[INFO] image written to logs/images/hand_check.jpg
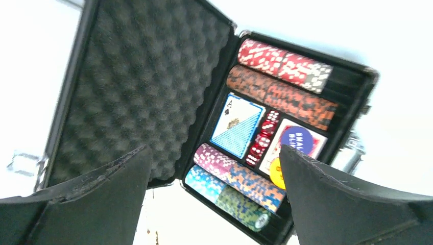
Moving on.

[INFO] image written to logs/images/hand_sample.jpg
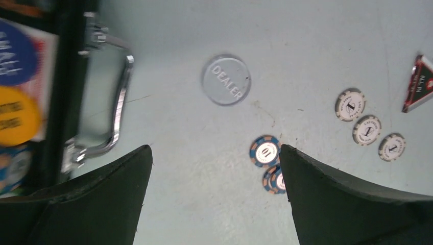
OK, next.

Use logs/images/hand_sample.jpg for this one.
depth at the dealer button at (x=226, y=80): 9 inches
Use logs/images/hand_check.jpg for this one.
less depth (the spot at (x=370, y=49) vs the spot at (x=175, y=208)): The spot at (x=370, y=49)
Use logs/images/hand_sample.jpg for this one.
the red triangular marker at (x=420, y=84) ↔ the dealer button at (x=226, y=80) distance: 10 inches
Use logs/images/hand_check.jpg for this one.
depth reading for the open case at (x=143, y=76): 11 inches
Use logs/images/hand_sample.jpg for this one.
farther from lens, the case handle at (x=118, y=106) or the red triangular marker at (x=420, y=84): The red triangular marker
